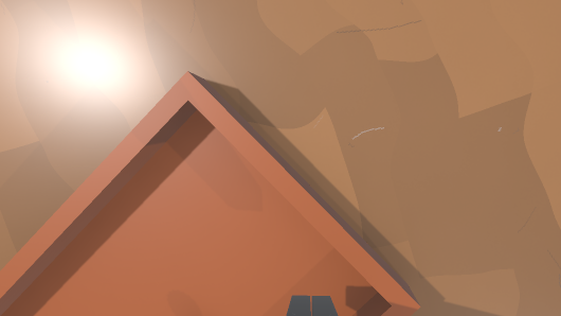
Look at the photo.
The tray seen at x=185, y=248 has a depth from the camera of 140 mm.
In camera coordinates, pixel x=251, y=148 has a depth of 119 mm.
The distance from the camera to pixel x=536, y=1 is 123 mm.
